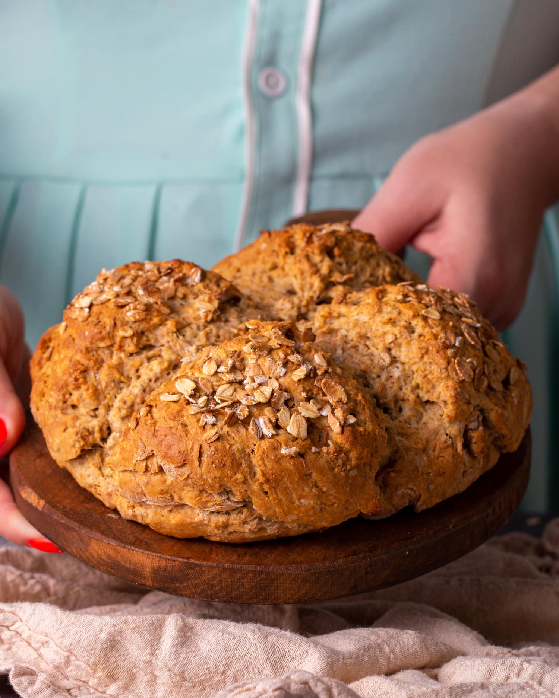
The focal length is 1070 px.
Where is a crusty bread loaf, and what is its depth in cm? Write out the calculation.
Pixel: (276, 388)
Endpoints: (31, 395), (527, 385)
Apparent size = √((527 − 31)² + (395 − 385)²) = 496 px
Physical size ≈ 21.0 cm
Depth = focal length × physical size / apparent size = 1070 × 21.0 / 496 = 45.3 cm
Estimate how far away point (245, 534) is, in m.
0.43
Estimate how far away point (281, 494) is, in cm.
41.5
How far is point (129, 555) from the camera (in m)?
0.43
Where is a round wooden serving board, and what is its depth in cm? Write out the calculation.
Pixel: (265, 560)
Endpoints: (24, 514), (495, 532)
Apparent size = √((495 − 24)² + (532 − 514)²) = 471 px
Physical size ≈ 19.1 cm
Depth = focal length × physical size / apparent size = 1070 × 19.1 / 471 = 43.4 cm
